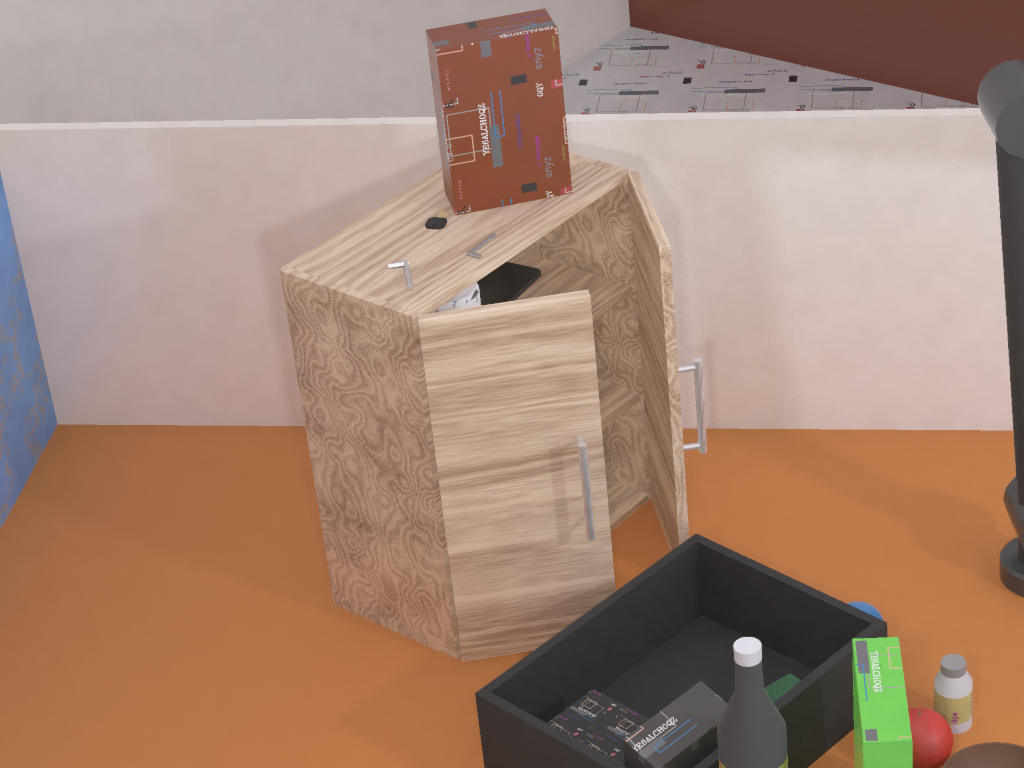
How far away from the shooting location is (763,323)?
341.5 centimetres

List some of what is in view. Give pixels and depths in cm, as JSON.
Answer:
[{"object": "key", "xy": [436, 221], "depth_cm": 304.2}, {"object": "box", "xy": [500, 111], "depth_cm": 299.7}]

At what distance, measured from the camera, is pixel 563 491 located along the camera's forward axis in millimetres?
3001

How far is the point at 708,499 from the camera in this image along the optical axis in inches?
132.85

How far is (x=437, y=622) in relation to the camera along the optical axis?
122.67 inches

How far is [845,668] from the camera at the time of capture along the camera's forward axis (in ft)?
9.46

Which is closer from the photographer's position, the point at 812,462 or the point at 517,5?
the point at 812,462

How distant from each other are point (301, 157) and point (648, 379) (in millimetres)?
584

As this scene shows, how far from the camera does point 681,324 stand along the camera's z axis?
3435 mm

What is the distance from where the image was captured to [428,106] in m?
6.01

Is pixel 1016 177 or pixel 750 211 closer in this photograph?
pixel 1016 177

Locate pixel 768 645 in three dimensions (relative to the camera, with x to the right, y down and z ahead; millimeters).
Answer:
(324, 330, 3082)

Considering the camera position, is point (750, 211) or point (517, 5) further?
point (517, 5)

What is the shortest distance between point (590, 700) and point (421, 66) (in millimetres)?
3241

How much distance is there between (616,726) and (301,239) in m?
0.93

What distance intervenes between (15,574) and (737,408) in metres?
1.04

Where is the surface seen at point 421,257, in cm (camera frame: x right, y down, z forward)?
(-11.0, -15.4, 297.4)

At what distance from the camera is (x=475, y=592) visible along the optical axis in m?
3.06
